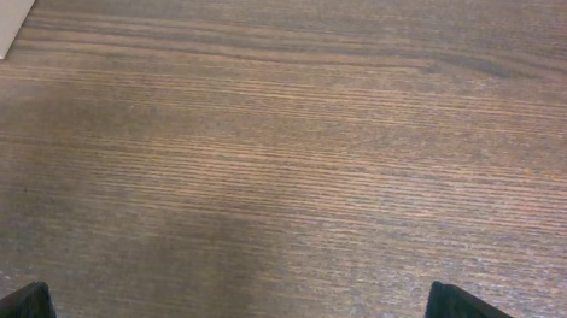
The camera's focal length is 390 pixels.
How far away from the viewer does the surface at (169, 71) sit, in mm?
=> 234 mm.
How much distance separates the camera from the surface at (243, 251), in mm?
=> 184 mm.
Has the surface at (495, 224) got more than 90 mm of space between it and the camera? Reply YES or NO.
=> YES.
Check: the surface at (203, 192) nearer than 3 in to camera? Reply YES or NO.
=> NO.
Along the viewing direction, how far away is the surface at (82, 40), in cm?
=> 24.2 cm.
